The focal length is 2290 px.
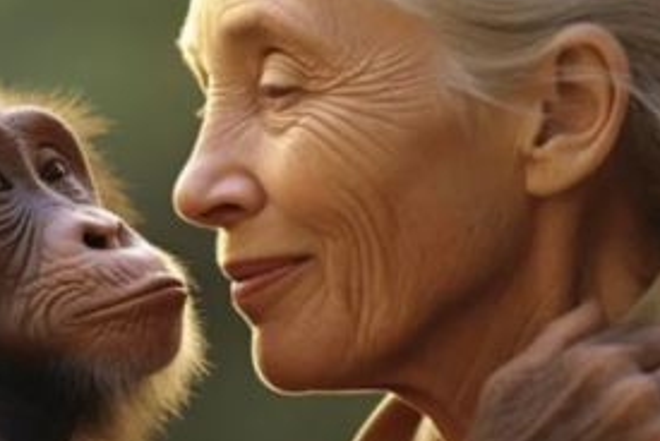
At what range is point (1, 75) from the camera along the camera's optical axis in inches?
391

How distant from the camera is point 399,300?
2689 mm

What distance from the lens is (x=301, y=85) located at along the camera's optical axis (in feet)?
8.90

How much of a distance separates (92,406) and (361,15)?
0.69 metres

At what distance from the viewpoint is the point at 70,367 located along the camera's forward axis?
2.97 metres

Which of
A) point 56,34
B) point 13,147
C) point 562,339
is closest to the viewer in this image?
point 562,339

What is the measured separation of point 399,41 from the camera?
2.66 m

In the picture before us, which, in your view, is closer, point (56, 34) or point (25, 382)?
point (25, 382)

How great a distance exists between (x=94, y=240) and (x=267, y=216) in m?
0.43

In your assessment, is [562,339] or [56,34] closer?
[562,339]

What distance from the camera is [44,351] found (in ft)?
9.77

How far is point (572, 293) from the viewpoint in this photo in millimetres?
2723

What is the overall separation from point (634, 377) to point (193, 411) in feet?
27.1

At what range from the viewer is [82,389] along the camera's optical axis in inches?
117

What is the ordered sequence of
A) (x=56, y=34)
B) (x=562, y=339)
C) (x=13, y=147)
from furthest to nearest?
(x=56, y=34), (x=13, y=147), (x=562, y=339)

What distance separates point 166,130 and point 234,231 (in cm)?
720

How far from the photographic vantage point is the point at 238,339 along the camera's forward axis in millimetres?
10273

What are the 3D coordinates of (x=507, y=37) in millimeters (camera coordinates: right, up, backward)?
(204, 211, -2632)

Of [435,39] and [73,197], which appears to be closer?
[435,39]

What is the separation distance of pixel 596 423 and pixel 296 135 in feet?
1.72

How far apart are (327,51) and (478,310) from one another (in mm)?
358

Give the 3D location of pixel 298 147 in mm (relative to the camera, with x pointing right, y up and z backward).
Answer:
(-37, 86, -2695)

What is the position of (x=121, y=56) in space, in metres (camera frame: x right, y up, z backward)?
(-0.93, 0.73, -10.18)
